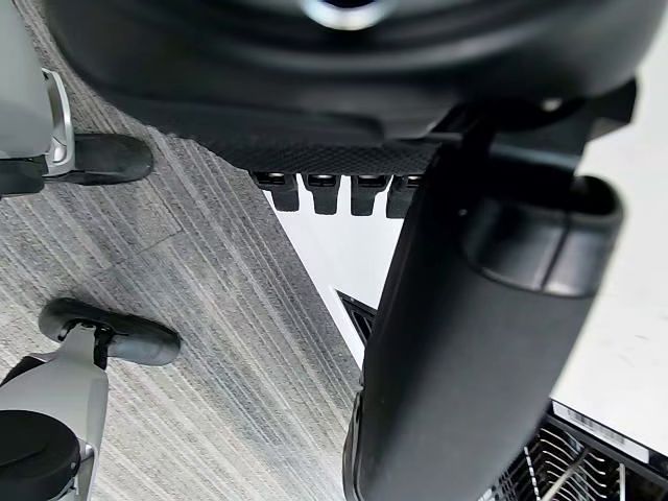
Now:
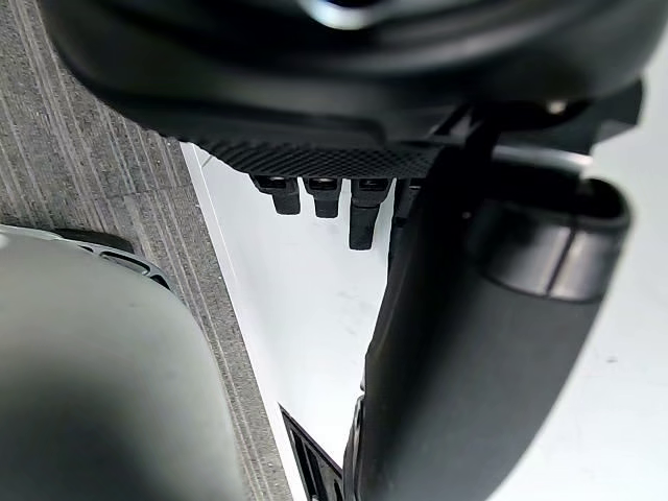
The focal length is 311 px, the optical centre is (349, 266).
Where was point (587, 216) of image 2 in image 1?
on the gripper
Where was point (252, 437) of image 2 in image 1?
[318, 332]
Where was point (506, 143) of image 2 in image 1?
on the gripper
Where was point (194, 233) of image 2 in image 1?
hidden
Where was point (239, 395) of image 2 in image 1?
[297, 293]
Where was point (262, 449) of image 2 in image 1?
[330, 342]
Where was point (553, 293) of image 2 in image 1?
on the gripper
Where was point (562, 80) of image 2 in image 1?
on the gripper
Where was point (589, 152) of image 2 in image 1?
on the gripper
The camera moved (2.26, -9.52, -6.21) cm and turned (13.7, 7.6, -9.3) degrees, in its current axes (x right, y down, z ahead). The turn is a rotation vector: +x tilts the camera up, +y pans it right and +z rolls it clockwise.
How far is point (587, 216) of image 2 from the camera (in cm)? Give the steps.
Same point in image 1: it moves with the camera, so can't triangulate
Depth by eye ~ 3.4 cm
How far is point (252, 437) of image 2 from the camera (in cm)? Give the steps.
Same point in image 1: (318, 332)
Lens distortion: small
With the camera's turn undone = (318, 332) rotated by (-13.7, -7.6, 9.3) degrees = (253, 408)
Parallax in y = 408 - 437 = -29 px
Pixels from centre = 408 - 266 = 142 px
Depth = (focal length * move down - pixels from centre * move ahead) / parallax = (311 * (-9.52) - 142 * (-6.21)) / (-29) = (-2960.72 - (-881.82)) / (-29) = -2078.9 / (-29) = 71.7 cm
